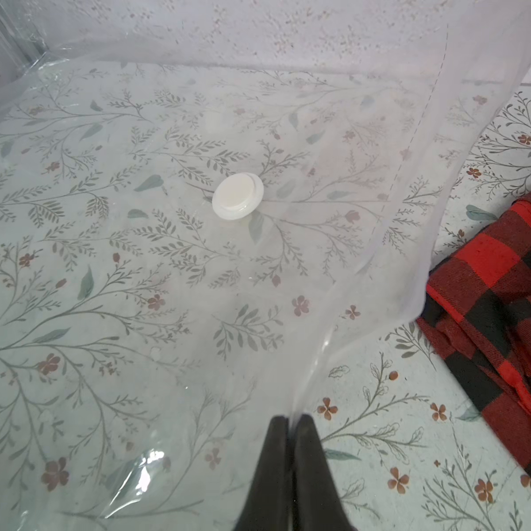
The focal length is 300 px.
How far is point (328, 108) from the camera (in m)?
0.369
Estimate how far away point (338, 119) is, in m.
0.360
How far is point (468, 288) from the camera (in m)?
0.242
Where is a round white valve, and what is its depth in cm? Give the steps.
Pixel: (237, 196)
Endpoints: (216, 213), (259, 177)
Size in pixels = sqrt((259 - 216)**2 + (213 - 177)**2) = 56 px
Real size ~ 5.9 cm
Depth = focal length * real size / size in pixels = 300 * 5.9 / 56 = 31.6 cm
